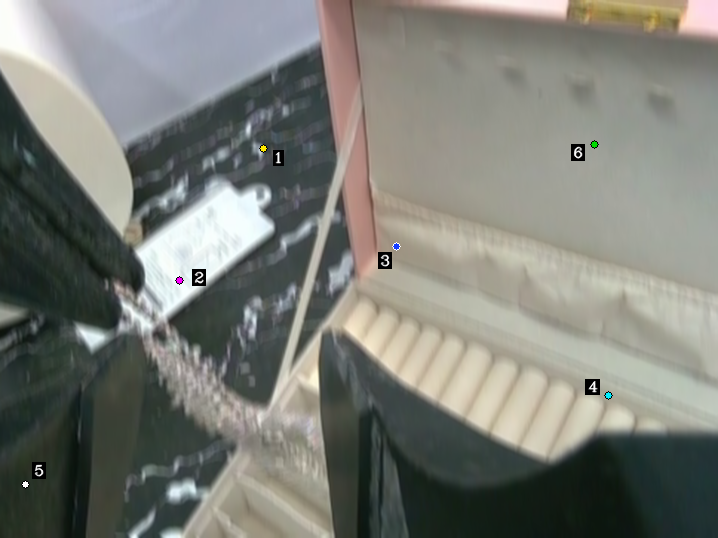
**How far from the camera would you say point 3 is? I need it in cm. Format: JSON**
{"estimate_cm": 36.1}

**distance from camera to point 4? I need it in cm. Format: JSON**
{"estimate_cm": 31.6}

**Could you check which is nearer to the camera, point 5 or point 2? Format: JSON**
{"estimate": "point 5"}

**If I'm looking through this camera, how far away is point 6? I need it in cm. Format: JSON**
{"estimate_cm": 26.0}

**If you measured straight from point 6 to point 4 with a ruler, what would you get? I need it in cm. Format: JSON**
{"estimate_cm": 12.2}

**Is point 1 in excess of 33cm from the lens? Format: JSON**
{"estimate": true}

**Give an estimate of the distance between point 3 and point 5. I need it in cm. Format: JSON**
{"estimate_cm": 30.0}

